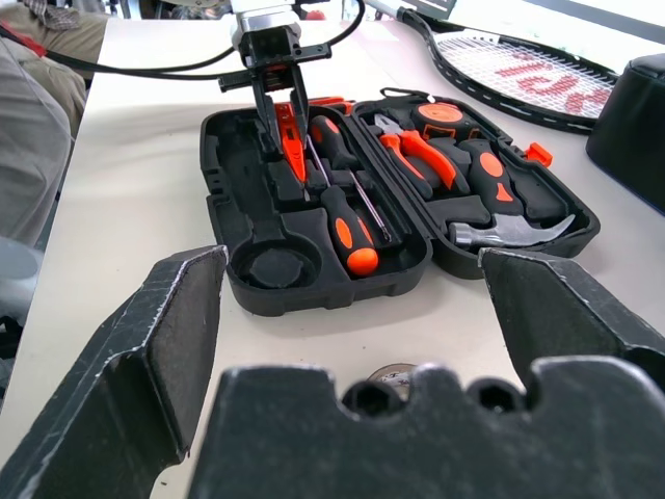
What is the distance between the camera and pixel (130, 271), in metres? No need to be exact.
0.28 metres
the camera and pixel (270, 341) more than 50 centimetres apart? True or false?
false
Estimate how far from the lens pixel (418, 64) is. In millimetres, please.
634 millimetres
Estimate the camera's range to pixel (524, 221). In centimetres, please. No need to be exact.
32 centimetres
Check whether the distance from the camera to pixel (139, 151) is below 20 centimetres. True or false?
false
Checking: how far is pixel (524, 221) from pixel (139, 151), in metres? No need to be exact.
0.35 metres
